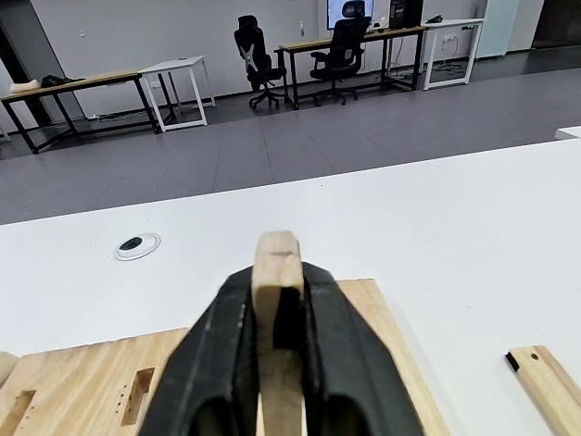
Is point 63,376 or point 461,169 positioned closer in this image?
point 63,376

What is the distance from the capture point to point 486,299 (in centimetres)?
22.1

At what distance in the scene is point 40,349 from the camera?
0.718 feet

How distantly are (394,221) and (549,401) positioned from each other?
0.20m

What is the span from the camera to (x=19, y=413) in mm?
169

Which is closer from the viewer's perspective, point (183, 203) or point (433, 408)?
point (433, 408)

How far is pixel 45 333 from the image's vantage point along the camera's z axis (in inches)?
9.30

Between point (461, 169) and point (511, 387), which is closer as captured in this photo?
point (511, 387)

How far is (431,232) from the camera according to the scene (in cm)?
29.4

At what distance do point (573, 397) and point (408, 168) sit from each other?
320 millimetres

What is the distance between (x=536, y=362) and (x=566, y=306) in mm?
68

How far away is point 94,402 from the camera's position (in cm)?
16.9

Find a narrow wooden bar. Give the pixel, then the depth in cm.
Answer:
[277,265], 7.4 cm

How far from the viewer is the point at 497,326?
201 mm

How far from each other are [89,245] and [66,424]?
0.806 feet

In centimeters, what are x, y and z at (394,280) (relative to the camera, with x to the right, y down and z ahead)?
(9.2, 5.6, 24.7)

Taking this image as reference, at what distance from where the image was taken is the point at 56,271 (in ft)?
1.05

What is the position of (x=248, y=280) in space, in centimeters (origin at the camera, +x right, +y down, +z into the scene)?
(-1.1, 1.7, 7.3)
